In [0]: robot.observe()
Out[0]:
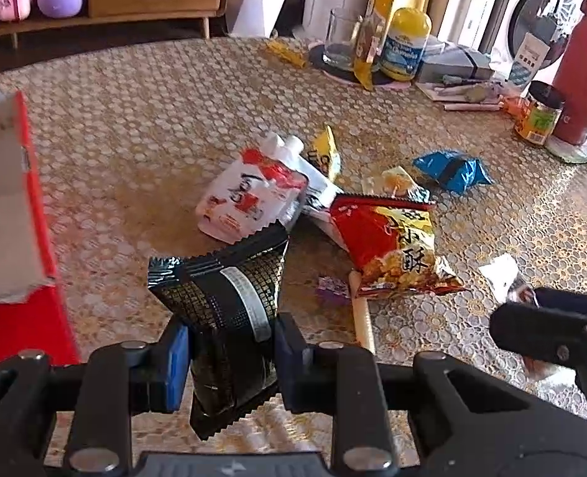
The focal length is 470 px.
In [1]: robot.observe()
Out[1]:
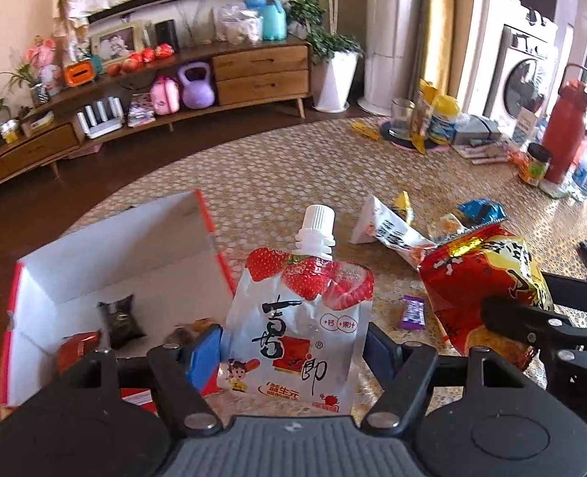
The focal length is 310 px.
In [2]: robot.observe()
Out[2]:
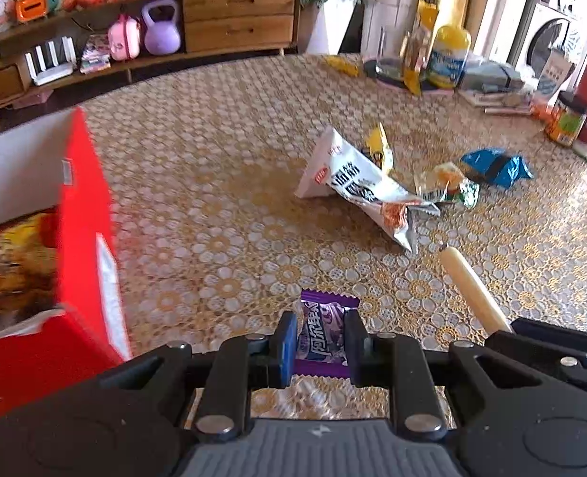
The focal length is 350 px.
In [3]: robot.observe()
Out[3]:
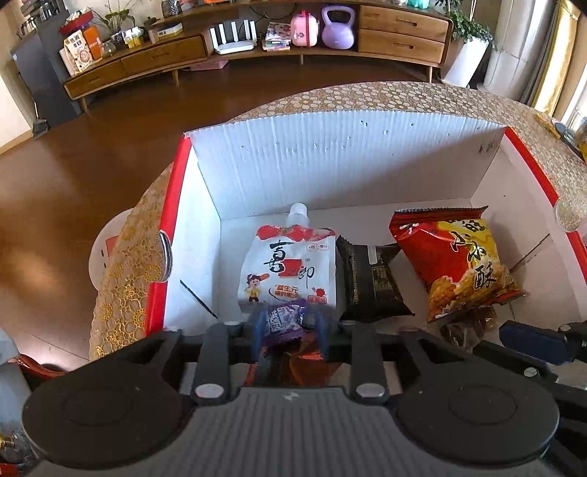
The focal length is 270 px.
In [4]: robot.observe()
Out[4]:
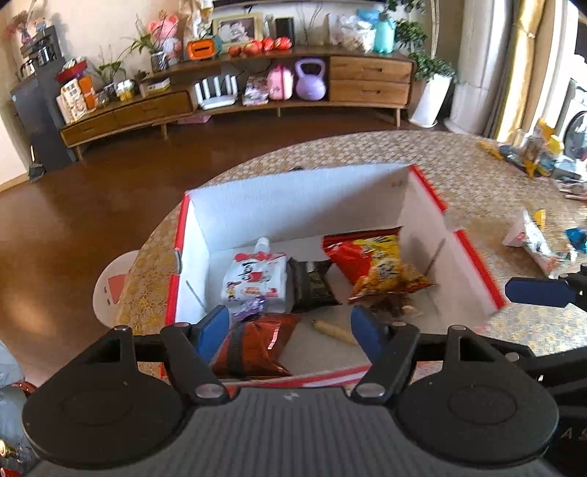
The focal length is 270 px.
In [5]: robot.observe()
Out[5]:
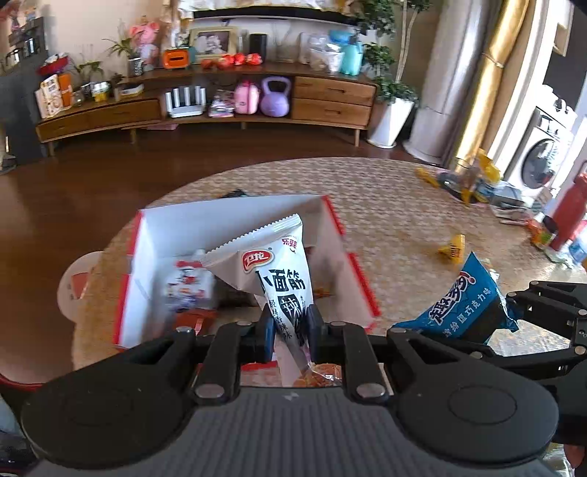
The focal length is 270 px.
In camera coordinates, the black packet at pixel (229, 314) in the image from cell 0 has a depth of 0.138 m.
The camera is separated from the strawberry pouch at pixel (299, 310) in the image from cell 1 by 0.134 m.
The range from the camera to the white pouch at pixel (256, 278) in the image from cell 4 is 0.301 m.
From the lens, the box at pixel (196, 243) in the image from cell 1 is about 0.420 m away.
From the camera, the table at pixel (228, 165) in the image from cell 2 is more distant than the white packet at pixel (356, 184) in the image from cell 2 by 0.057 m.
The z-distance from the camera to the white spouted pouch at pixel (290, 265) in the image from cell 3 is 0.201 m.
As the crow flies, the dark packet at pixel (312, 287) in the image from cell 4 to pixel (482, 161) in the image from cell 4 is 0.524 m.
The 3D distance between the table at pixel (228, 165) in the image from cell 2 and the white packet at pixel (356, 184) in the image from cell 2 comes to 0.141 m.
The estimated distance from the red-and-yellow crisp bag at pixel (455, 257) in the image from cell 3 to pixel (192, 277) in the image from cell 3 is 0.178 m.
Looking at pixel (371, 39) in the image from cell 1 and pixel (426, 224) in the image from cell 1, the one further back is pixel (371, 39) in the image from cell 1.
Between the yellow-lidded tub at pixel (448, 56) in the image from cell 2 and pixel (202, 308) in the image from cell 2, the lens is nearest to pixel (202, 308) in the image from cell 2.
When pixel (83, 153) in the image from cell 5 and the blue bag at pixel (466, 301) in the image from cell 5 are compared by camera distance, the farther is pixel (83, 153) in the image from cell 5.
